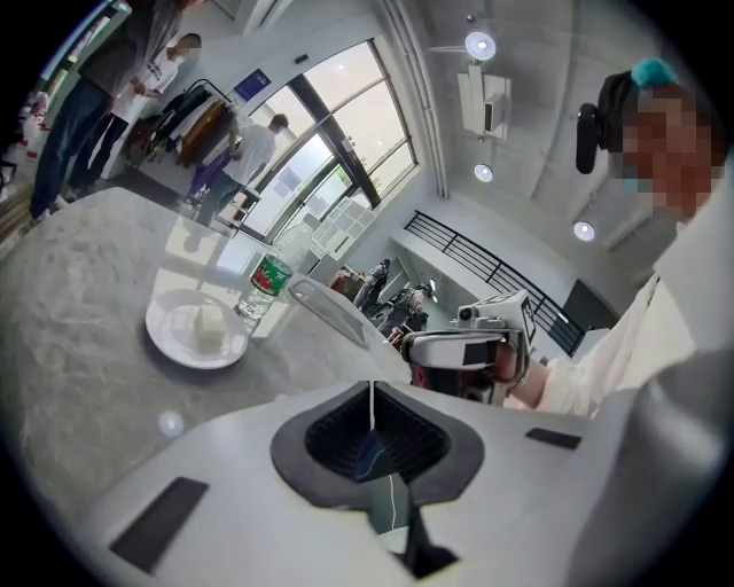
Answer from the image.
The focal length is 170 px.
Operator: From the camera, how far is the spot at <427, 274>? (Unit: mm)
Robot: 6531
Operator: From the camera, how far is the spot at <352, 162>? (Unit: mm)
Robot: 3375
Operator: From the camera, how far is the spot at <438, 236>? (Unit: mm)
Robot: 5223
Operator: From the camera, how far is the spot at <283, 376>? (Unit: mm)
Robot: 264
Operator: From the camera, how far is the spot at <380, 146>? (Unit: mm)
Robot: 3579
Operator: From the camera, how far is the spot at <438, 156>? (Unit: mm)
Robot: 4009
